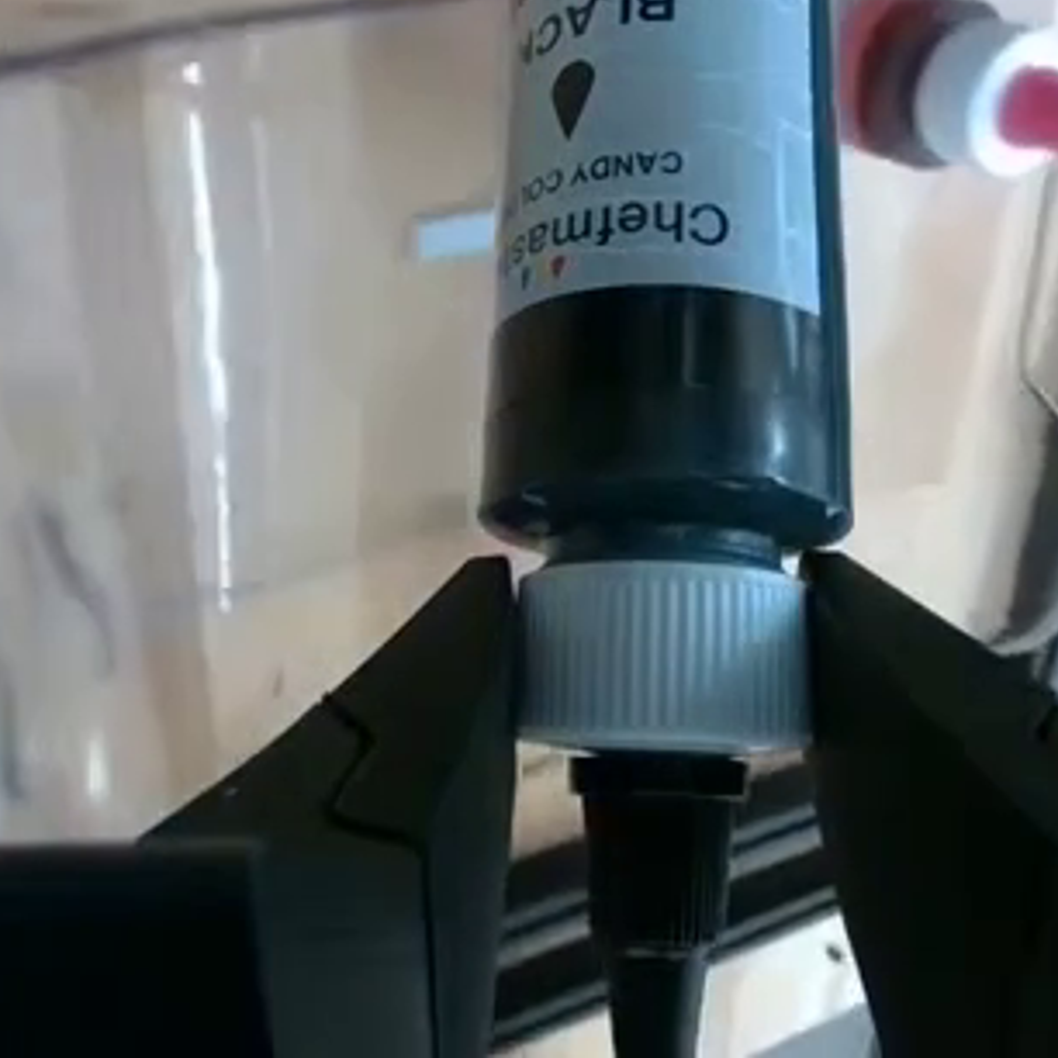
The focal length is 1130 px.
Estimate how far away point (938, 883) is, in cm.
7.4
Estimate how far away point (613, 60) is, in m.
0.103
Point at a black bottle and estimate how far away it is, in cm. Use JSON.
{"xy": [665, 416], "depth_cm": 9.3}
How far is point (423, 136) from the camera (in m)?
0.266
